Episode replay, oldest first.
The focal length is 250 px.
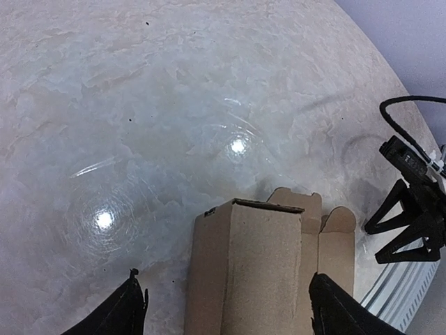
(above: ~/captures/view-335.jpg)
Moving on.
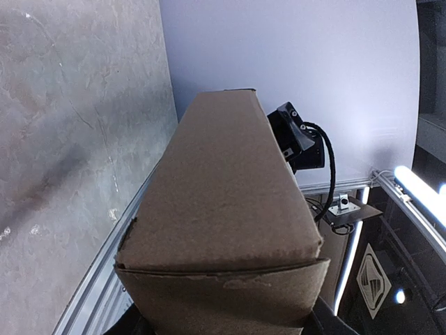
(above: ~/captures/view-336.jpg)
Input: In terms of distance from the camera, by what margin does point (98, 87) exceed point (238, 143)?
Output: ~21 cm.
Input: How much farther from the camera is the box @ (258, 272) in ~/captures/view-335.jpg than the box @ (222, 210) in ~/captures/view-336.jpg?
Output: 6 cm.
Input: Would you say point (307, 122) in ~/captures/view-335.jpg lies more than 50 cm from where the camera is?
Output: No.
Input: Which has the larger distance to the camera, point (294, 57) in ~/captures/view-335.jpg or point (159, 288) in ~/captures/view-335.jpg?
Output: Point (294, 57) in ~/captures/view-335.jpg.
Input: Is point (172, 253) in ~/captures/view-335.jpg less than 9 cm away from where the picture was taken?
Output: No.
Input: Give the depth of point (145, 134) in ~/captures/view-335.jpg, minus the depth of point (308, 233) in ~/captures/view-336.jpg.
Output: 18 cm.
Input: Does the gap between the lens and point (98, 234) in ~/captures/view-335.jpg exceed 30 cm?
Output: No.
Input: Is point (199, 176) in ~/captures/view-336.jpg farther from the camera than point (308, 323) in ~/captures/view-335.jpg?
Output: No.
